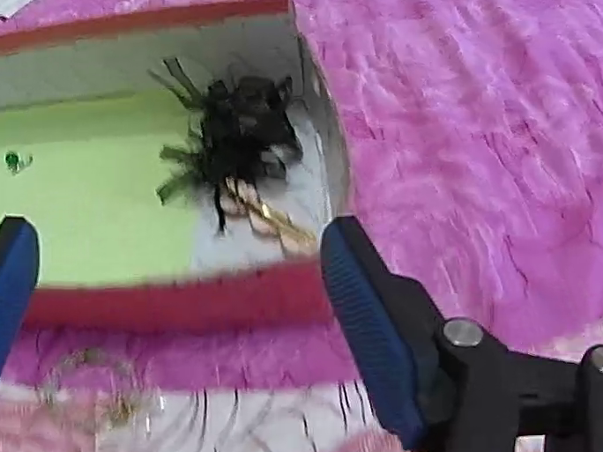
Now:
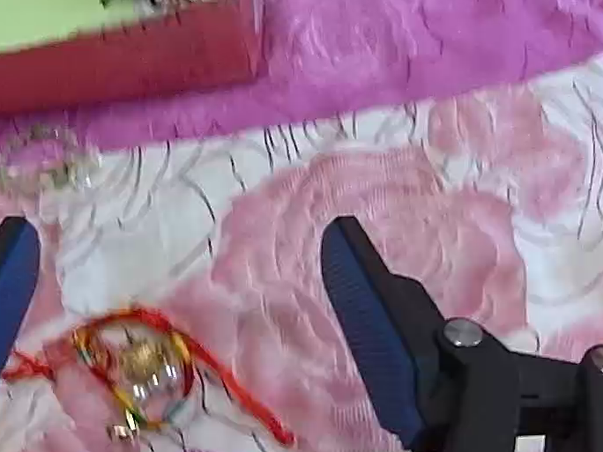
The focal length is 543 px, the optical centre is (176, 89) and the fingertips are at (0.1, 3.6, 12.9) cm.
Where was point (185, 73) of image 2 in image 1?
[256, 314]
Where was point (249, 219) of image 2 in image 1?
out of view
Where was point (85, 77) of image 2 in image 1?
[148, 315]
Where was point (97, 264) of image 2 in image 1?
out of view
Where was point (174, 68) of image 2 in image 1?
[245, 312]
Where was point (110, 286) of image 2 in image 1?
out of view
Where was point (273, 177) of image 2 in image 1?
[347, 440]
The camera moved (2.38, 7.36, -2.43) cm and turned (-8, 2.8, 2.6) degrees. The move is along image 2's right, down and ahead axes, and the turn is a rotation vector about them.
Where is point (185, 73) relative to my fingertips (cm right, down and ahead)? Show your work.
Same point in image 1: (256, 314)
Lens distortion: too large to triangulate
Depth by eye ≈ 25.7 cm
Right of the camera = (x - centre x) × depth / focal length = (185 - 176) × 25.7 / 543 = 0.4 cm
Down from the camera = (y - centre y) × depth / focal length = (73 - 89) × 25.7 / 543 = -0.8 cm
Offset = (right, down, depth) - fingertips = (0.4, -0.8, 25.7) - (0.1, 3.6, 12.9) = (0.3, -4.4, 12.8) cm
Between the fingers? no
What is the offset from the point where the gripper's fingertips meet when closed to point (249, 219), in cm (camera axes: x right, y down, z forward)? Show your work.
Same point in image 1: out of view, so can't triangulate
Depth by eye ≈ 20.6 cm
Right of the camera ≈ 2.8 cm
Down from the camera ≈ 5.1 cm
Offset = (right, down, depth) - fingertips = (2.8, 5.1, 20.6) - (0.1, 3.6, 12.9) = (2.7, 1.5, 7.7) cm
Between the fingers? no
